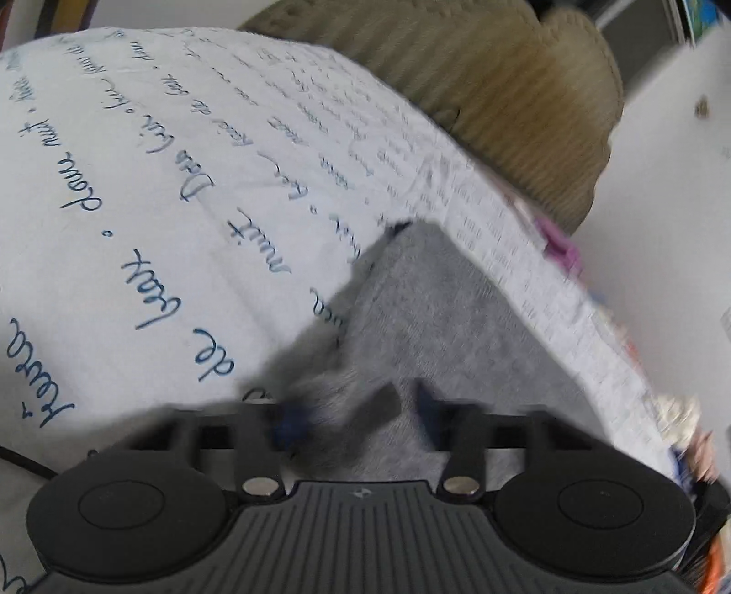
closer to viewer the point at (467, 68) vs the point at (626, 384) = point at (626, 384)
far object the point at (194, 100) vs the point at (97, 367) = point at (194, 100)
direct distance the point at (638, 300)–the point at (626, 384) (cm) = 152
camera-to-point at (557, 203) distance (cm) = 157
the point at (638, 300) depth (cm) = 159
